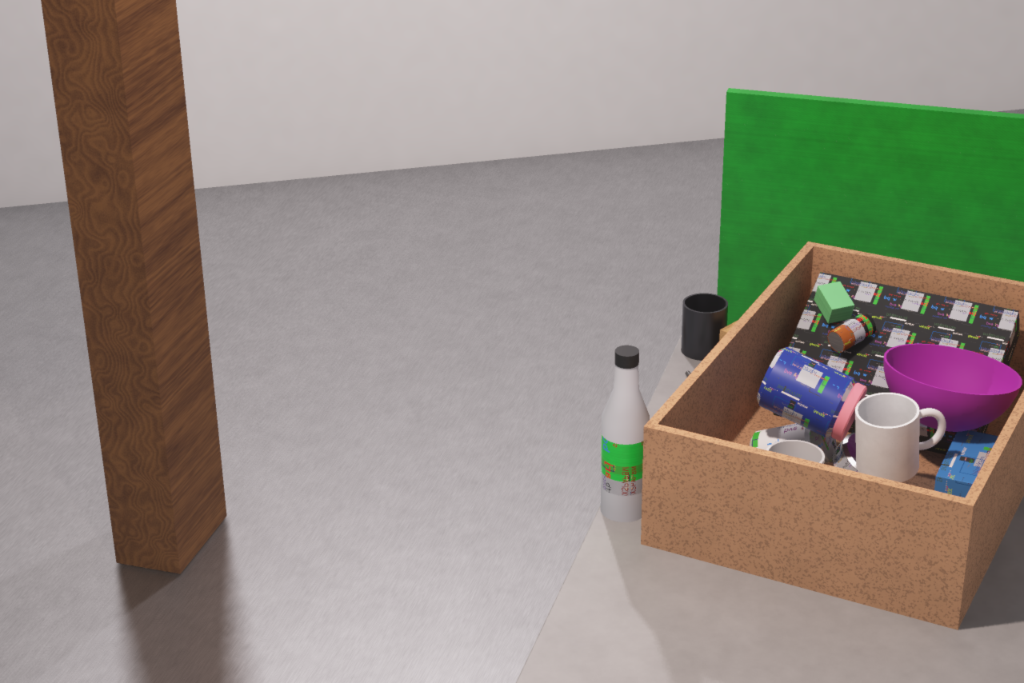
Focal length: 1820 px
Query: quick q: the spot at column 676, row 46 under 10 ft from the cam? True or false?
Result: False
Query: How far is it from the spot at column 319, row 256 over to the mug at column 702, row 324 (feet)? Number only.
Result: 8.2
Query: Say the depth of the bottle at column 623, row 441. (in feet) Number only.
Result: 7.4
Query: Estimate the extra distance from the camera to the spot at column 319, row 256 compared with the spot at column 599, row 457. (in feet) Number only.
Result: 3.2
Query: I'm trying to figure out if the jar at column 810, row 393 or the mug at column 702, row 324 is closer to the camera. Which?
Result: jar
